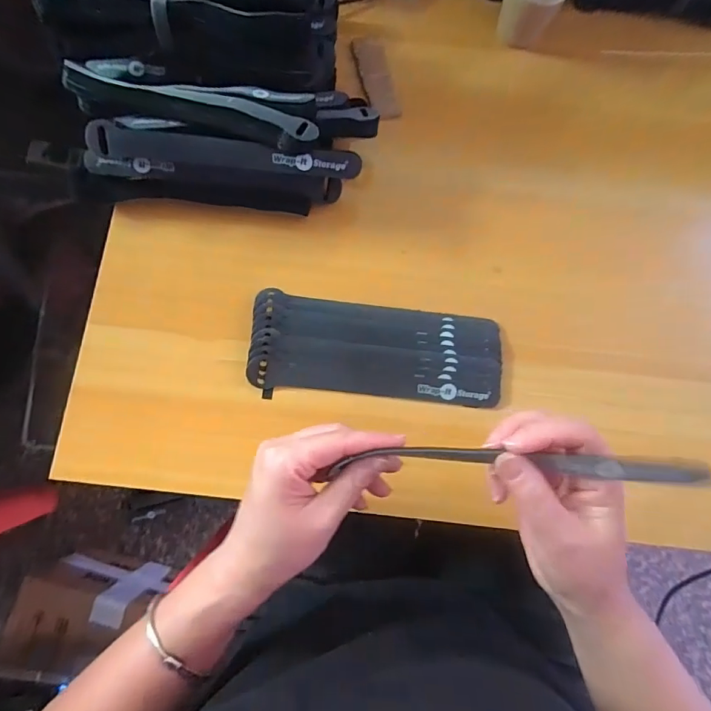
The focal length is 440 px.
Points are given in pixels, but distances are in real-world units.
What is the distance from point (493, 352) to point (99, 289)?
13.11 inches

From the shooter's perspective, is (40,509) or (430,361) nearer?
(430,361)

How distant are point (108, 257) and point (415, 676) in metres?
0.38

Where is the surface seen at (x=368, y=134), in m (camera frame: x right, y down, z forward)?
(0.011, -0.193, 0.373)

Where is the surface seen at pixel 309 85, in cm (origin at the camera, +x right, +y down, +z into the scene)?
(-4.0, -23.1, 36.1)

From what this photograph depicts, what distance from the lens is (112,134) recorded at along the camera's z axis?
12.65 inches

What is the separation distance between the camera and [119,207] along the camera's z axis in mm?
380

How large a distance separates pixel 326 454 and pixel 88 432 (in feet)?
0.73

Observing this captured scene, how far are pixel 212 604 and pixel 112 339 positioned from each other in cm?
23.4

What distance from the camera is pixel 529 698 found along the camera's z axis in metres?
0.24

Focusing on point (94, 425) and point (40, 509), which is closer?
point (94, 425)

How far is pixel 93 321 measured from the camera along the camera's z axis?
1.197 ft

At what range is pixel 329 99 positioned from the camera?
36.3cm

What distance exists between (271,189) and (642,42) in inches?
17.82

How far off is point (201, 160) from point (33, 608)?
0.70m

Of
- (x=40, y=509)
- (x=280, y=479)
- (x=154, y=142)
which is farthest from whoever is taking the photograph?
(x=40, y=509)

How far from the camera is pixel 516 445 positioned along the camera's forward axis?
0.24 meters

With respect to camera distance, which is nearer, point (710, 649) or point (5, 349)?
point (5, 349)

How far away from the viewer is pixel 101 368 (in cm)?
37.1

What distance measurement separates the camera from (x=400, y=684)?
0.24 meters

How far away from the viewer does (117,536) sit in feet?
2.68

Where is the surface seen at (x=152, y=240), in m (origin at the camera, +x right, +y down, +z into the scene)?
(-0.185, -0.106, 0.393)

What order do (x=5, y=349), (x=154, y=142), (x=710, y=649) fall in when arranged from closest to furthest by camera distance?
(x=154, y=142), (x=5, y=349), (x=710, y=649)
